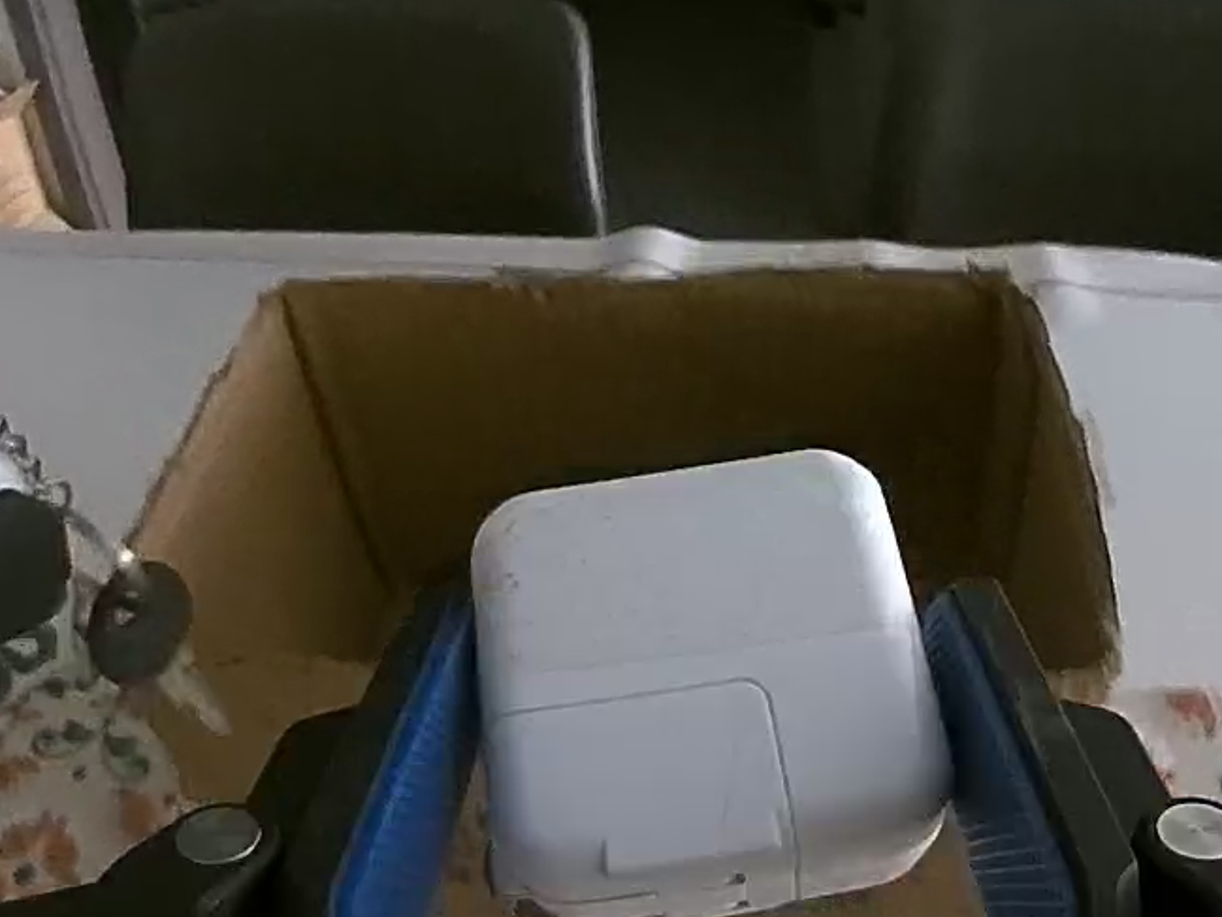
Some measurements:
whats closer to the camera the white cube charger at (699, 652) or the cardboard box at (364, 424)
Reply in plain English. Weighing the white cube charger at (699, 652) against the cardboard box at (364, 424) for camera distance, the nearer is the white cube charger.
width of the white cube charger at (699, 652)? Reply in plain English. Side to side, the width of the white cube charger at (699, 652) is about 1.7 inches.
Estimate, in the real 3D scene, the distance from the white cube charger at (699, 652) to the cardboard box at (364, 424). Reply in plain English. In the real scene, the white cube charger at (699, 652) and the cardboard box at (364, 424) are separated by 11.7 inches, point to point.
